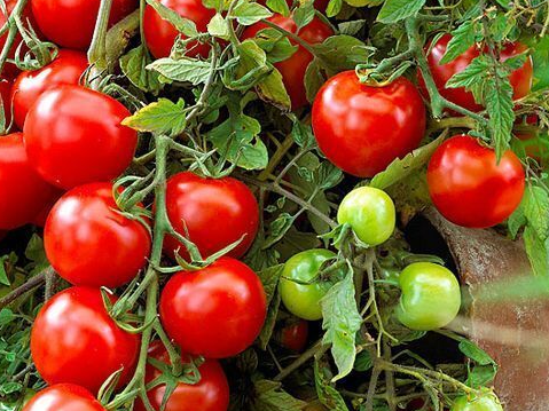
> The unripe green tomato seen at (305,284): more than 1000 millimeters from the lens or not?
No.
> The spot at pixel (540,221): more than 900 millimeters from the lens or not?
No.
> The red tomato seen at (367,123): more than 1000 millimeters from the lens or not?
No.
> The spot at pixel (4,151): more than 300 millimeters from the lens or not?
Yes.
> The spot at pixel (213,236): more than 300 millimeters from the lens or not?
Yes.
